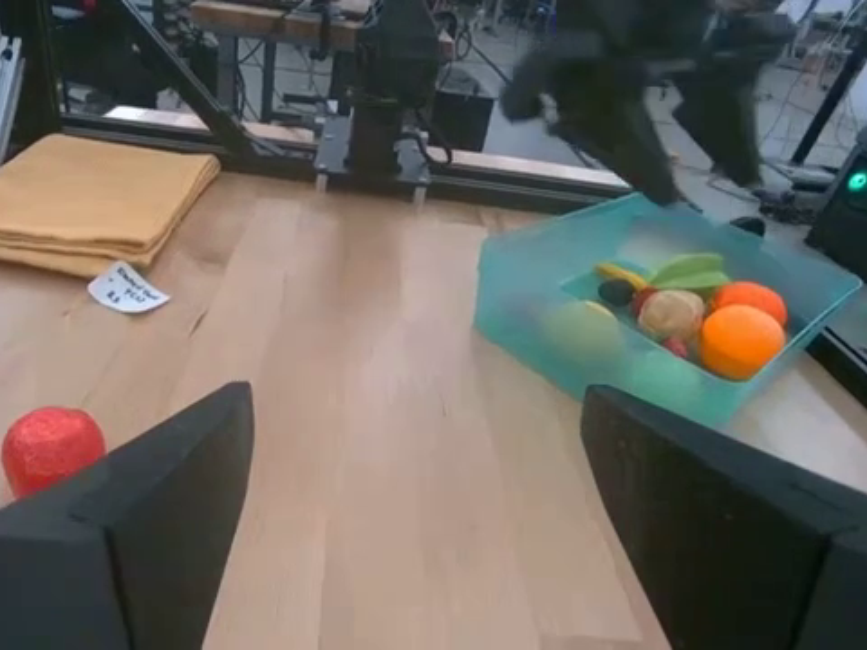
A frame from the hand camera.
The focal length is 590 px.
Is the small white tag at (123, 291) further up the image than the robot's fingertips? Yes.
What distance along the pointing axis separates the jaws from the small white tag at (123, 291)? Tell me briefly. 30.0 cm in the pointing direction.
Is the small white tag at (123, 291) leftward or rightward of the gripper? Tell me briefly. Confirmed: left.
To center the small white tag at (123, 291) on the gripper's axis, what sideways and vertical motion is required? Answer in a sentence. You'd move 17.4 cm left and 7.3 cm down.
